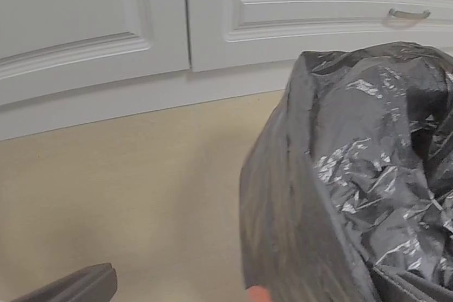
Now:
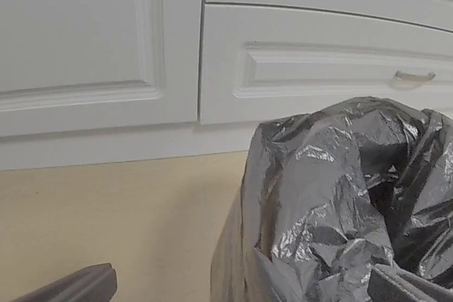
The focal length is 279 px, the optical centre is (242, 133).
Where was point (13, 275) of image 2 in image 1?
[25, 239]
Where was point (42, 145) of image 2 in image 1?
[39, 110]
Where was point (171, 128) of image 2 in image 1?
[165, 78]
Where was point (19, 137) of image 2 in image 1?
[16, 105]
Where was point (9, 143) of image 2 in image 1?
[7, 113]
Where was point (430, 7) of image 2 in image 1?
out of view
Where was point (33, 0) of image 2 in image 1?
out of view
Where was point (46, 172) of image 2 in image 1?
[46, 136]
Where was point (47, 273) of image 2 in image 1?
[57, 233]
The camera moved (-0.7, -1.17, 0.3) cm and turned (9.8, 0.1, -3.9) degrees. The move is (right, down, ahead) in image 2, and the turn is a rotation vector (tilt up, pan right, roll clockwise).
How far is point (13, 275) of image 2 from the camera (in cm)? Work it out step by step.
In image 1: (25, 239)
Lens distortion: too large to triangulate
Estimated depth ≈ 27.7 cm
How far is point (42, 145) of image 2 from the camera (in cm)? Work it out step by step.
In image 1: (39, 110)
Lens distortion: too large to triangulate
Estimated depth ≈ 38.3 cm
